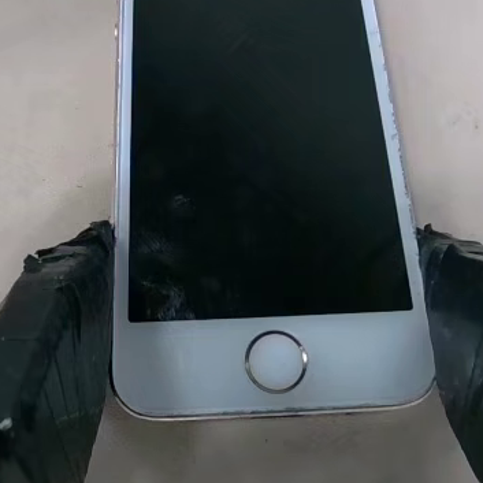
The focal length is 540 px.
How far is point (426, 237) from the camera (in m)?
0.097
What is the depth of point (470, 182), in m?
0.105
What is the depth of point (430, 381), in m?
0.088
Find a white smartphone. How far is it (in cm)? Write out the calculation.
Pixel: (259, 127)
Endpoints: (115, 156), (398, 145)
Size in the image = √((398 − 115)² + (156 − 145)²) = 283 px
Actual size ≈ 5.5 cm
Distance = focal length × actual size / size in the image = 540 × 5.5 / 283 = 10.5 cm
